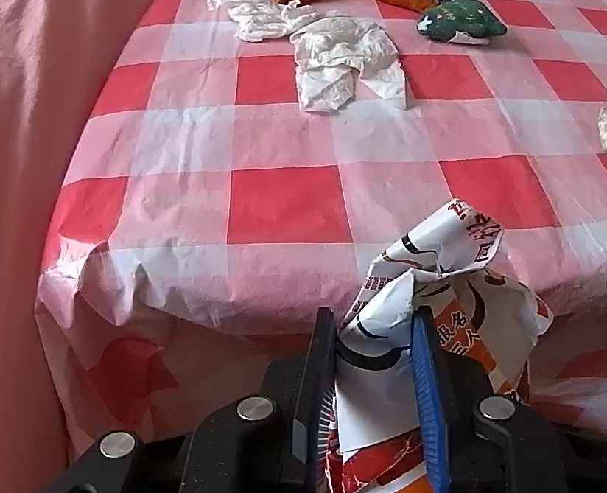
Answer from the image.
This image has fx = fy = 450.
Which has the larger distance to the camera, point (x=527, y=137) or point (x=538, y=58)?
point (x=538, y=58)
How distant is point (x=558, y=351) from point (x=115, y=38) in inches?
about 15.8 in
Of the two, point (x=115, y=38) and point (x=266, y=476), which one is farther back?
point (x=115, y=38)
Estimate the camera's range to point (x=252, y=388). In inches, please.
about 11.0 in
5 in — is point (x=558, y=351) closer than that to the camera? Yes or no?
no
